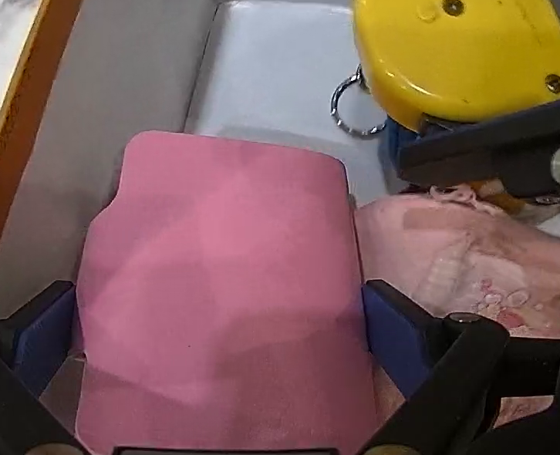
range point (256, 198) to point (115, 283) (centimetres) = 4
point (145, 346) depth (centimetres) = 12
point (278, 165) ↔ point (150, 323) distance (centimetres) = 5
